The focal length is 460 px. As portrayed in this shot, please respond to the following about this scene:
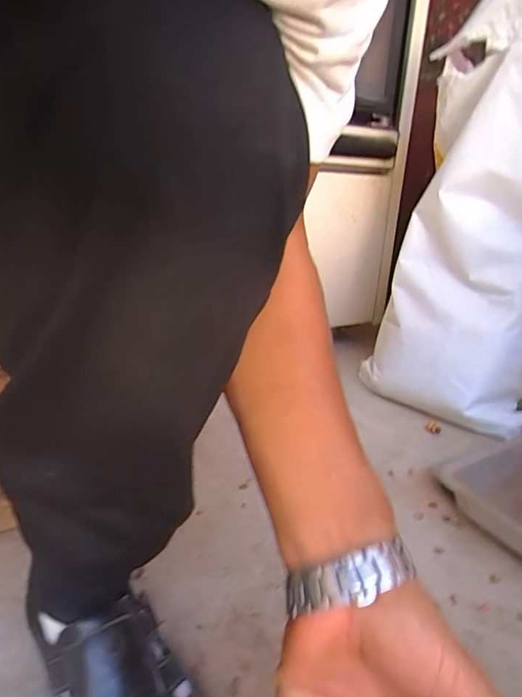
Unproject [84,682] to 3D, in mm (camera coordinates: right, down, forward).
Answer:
(-121, 231, 314)

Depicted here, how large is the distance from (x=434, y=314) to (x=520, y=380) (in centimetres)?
18.1

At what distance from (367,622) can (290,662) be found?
45 mm

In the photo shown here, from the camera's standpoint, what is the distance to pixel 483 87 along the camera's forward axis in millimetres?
673

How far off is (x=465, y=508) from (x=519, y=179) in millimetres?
493

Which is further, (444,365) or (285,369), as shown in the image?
(444,365)

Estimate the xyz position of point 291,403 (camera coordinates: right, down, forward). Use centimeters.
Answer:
(1.7, 3.2, 26.2)

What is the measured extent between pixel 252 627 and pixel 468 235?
0.641 meters

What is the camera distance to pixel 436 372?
790 millimetres

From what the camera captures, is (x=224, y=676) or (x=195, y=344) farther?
(x=224, y=676)

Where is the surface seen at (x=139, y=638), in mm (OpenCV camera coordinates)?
(-92, 220, 346)

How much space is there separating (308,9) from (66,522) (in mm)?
287

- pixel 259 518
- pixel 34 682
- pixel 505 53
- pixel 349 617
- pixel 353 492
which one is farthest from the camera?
pixel 505 53

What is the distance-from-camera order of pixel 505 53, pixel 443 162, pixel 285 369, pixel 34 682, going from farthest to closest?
pixel 443 162 > pixel 505 53 > pixel 34 682 > pixel 285 369

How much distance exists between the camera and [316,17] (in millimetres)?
192

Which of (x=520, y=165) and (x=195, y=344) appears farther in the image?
(x=520, y=165)

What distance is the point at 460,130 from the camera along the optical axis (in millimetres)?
712

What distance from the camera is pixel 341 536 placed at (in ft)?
0.728

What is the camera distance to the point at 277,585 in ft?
1.563

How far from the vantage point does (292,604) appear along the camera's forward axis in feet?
0.707

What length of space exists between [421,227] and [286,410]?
2.064ft

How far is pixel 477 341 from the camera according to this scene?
0.765 metres

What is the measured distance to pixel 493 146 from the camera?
697 millimetres
